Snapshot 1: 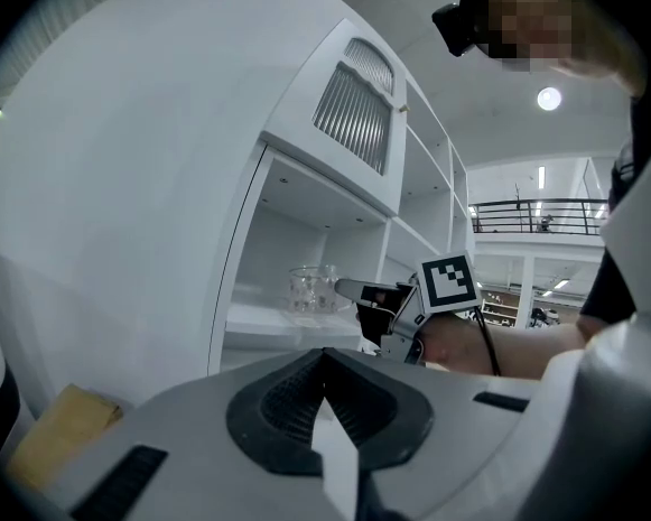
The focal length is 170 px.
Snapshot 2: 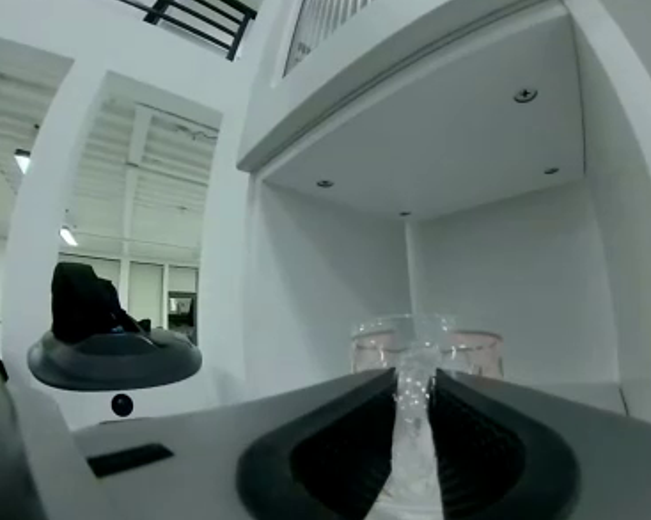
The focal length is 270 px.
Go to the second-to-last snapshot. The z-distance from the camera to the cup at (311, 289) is 27.5 cm.
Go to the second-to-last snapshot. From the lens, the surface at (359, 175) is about 27.6 cm away.
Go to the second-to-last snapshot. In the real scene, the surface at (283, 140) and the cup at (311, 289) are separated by 22.9 cm, point to point.
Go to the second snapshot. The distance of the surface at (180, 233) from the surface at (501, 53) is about 482.1 cm.
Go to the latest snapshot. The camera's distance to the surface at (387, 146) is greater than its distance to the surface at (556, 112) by 7.5 cm.
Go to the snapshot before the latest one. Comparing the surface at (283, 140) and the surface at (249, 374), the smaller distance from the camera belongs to the surface at (249, 374).
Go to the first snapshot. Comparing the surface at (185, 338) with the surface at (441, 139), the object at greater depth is the surface at (441, 139).
